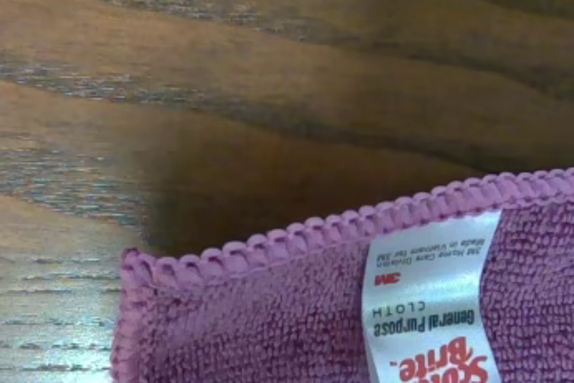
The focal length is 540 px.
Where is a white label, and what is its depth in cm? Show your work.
Position in the image: (433, 372)
Edge pixels: (366, 331), (483, 327)
Size in pixels = √((483 − 366)² + (331 − 327)²) = 117 px
Physical size ≈ 2.0 cm
Depth = focal length × physical size / size in pixels = 540 × 2.0 / 117 = 9.2 cm
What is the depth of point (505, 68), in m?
0.09
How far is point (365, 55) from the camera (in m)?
0.09
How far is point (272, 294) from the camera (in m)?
0.09
